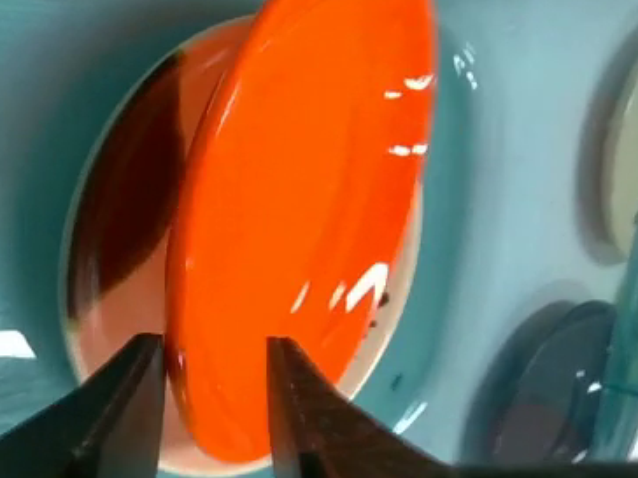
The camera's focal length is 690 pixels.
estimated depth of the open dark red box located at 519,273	Not in view.
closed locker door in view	No.
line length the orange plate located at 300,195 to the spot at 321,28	0.05 m.
